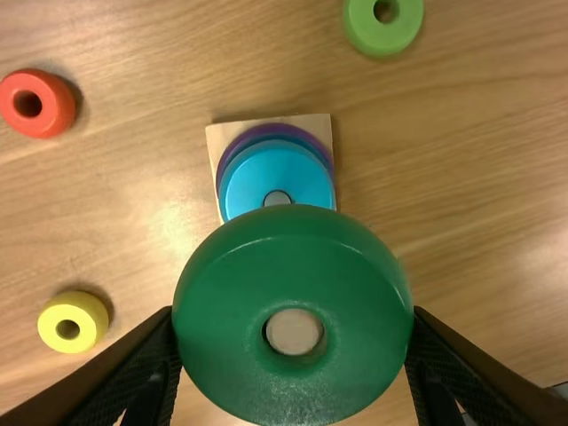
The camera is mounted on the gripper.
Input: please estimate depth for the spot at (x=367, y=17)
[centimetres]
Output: around 21.8 cm
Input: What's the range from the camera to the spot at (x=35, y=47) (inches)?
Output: around 8.9 in
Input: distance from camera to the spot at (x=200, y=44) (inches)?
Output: around 9.2 in
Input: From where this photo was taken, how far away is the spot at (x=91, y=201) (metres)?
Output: around 0.256 m
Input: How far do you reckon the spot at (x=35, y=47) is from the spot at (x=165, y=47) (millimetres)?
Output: around 84 mm
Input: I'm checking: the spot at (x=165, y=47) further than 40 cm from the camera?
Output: no
